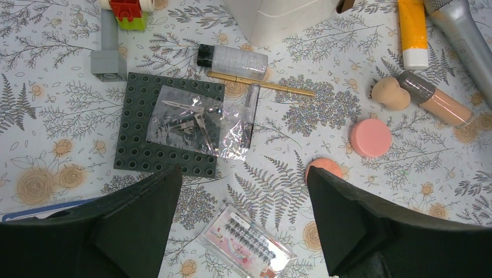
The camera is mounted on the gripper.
### If a robot sorting these two by position mixed up its rule and ordered them right-to-left instead of left-to-right, which comes first, the pink disc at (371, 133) or the dark-grey baseplate?
The pink disc

### From the camera's view, which side of the pink disc, right or left, is farther from the gripper?
Right

### If the dark-grey baseplate were pushed sideways toward the image's nearest edge, would it go left or right?
Left

